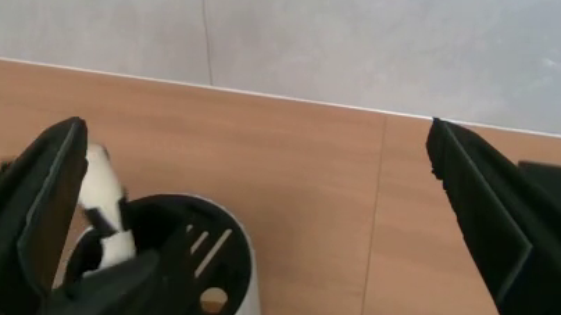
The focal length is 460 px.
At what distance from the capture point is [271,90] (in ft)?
2.575

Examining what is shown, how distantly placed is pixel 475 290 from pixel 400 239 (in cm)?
10.3

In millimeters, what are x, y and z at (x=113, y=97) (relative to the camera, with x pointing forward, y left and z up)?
(826, 320, 113)

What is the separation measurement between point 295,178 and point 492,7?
0.350 m

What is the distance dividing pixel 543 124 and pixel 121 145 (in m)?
0.660

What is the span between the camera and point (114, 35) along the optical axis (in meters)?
0.782

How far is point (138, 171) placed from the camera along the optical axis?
715mm

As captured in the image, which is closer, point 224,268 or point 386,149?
point 224,268

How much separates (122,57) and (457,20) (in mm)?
561

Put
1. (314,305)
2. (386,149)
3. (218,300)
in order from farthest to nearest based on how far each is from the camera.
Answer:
(386,149), (314,305), (218,300)

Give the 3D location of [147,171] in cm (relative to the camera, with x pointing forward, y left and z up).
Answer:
(71.5, 21.7, -2.3)

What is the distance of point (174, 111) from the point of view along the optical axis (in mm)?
793

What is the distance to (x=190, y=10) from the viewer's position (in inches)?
28.05

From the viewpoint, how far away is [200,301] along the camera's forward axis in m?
0.335

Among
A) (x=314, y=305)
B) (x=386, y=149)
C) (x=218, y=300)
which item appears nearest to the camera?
(x=218, y=300)

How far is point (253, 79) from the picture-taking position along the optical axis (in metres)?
0.778

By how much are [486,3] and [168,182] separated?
1.671ft

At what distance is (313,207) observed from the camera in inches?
25.95

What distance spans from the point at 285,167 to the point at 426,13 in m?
0.297

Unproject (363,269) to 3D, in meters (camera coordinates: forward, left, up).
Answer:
(0.584, -0.100, -0.141)

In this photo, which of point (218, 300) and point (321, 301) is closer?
point (218, 300)

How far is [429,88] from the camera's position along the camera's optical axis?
712 mm

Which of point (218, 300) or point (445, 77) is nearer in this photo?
point (218, 300)
